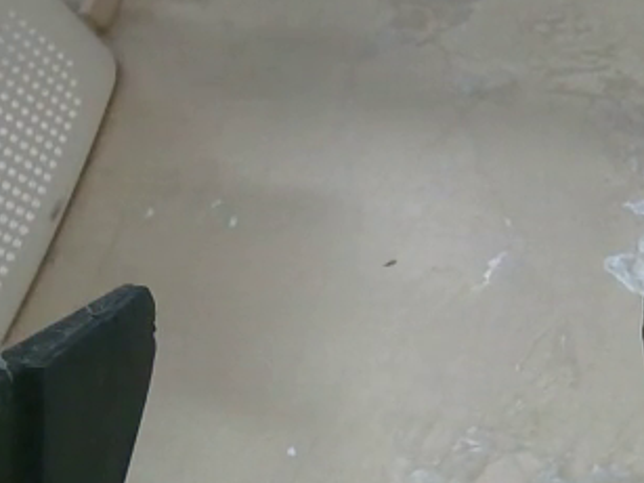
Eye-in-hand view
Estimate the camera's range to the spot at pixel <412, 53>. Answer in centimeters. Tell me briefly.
Close to 57.4 cm.
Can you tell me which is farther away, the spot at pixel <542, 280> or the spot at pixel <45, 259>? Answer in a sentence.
It's the spot at pixel <45, 259>.
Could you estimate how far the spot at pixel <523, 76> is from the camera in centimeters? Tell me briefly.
Estimated at 53.2 cm.
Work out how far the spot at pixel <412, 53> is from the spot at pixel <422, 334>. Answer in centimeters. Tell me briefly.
Somewhere around 20.4 cm.
